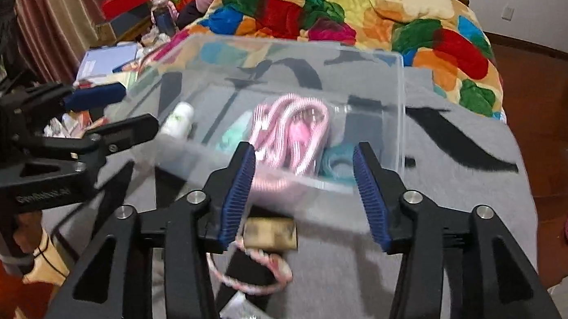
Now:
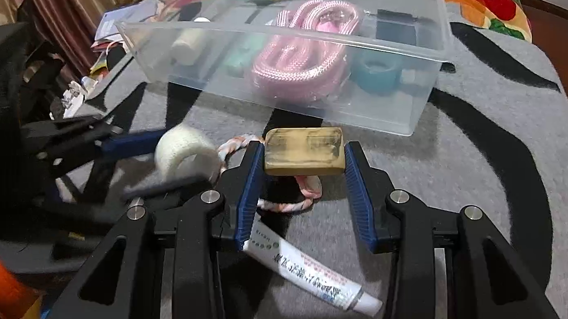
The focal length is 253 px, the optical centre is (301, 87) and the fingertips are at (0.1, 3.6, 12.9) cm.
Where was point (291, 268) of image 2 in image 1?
out of view
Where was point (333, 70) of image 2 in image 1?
[302, 178]
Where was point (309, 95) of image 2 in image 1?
[281, 198]
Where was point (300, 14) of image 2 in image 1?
[275, 111]
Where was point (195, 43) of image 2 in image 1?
[179, 132]
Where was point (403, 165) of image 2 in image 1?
[360, 256]
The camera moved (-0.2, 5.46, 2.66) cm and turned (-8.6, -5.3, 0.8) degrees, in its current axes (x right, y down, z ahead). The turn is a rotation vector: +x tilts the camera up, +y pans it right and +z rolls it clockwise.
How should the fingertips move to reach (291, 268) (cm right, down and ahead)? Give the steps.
In image 1: out of view, so can't triangulate
Estimated depth ≈ 9.7 cm
Right of the camera ≈ -0.4 cm
Down from the camera ≈ 8.5 cm
From the fingertips = (right, down, depth) - fingertips = (-0.4, 8.5, 9.7) - (0.1, 3.6, 12.9) = (-0.5, 4.9, -3.2) cm
Between the fingers? no
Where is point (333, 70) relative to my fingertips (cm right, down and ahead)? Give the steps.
In image 1: (302, 178)
Lens distortion: too large to triangulate
Estimated depth ≈ 13.6 cm
Right of the camera = (x - centre x) * depth / focal length = (333 - 301) * 13.6 / 253 = 1.7 cm
Down from the camera = (y - centre y) * depth / focal length = (70 - 87) * 13.6 / 253 = -0.9 cm
From the fingertips = (right, down, depth) - fingertips = (1.7, -0.9, 13.6) - (0.1, 3.6, 12.9) = (1.6, -4.5, 0.7) cm
Between the fingers? no
